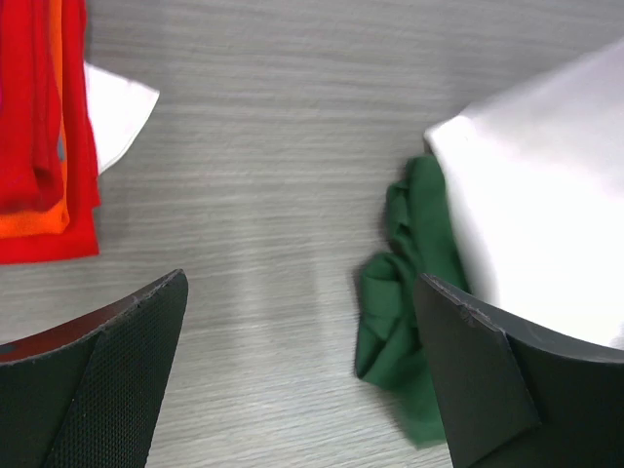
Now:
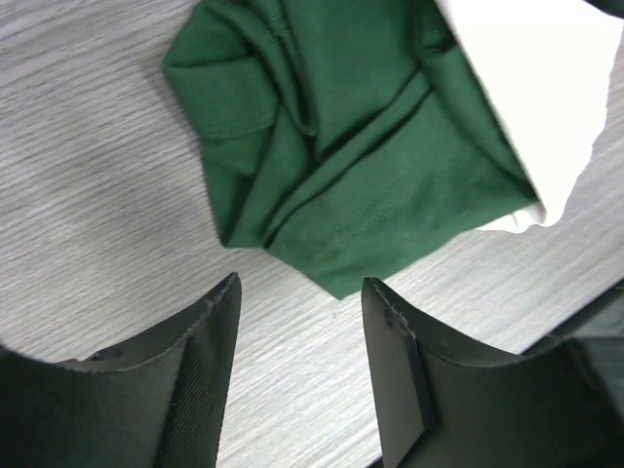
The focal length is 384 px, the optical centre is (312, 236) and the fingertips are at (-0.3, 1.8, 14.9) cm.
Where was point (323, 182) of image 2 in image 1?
[420, 358]
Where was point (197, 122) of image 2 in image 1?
[367, 304]
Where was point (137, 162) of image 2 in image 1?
[329, 315]
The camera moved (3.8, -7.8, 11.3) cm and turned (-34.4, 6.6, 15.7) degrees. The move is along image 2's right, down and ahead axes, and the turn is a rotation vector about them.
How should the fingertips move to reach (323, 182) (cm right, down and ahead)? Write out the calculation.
In image 1: (420, 358)
Lens distortion: small
With the camera's turn undone = (420, 358) rotated by (34.4, -6.6, -15.7) degrees = (370, 95)
Parallax in y = 95 - 182 = -87 px
Pixels from centre = 95 - 236 = -141 px
Depth = (focal length * move down - pixels from centre * move ahead) / parallax = (384 * (-7.8) - (-141) * 11.3) / (-87) = (-2995.2 - (-1593.3)) / (-87) = -1401.9 / (-87) = 16.1 cm
Right of the camera = (x - centre x) * depth / focal length = (323 - 312) * 16.1 / 384 = 0.5 cm
Down from the camera = (y - centre y) * depth / focal length = (182 - 236) * 16.1 / 384 = -2.3 cm
From the fingertips = (right, down, depth) - fingertips = (0.5, -2.3, 16.1) - (-0.3, 1.8, 14.9) = (0.8, -4.1, 1.2) cm
Between the fingers? no
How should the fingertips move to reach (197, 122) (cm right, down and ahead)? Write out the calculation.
In image 1: (367, 304)
Lens distortion: small
With the camera's turn undone = (367, 304) rotated by (34.4, -6.6, -15.7) degrees = (308, 52)
Parallax in x = 308 - 197 = 111 px
Pixels from centre = 308 - 312 = -4 px
Depth = (focal length * move right - pixels from centre * move ahead) / parallax = (384 * 3.8 - (-4) * 11.3) / 111 = (1459.2 - (-45.2)) / 111 = 1504.4 / 111 = 13.6 cm
Right of the camera = (x - centre x) * depth / focal length = (197 - 312) * 13.6 / 384 = -4.1 cm
Down from the camera = (y - centre y) * depth / focal length = (122 - 236) * 13.6 / 384 = -4.0 cm
From the fingertips = (right, down, depth) - fingertips = (-4.1, -4.0, 13.6) - (-0.3, 1.8, 14.9) = (-3.8, -5.8, -1.3) cm
Between the fingers? no
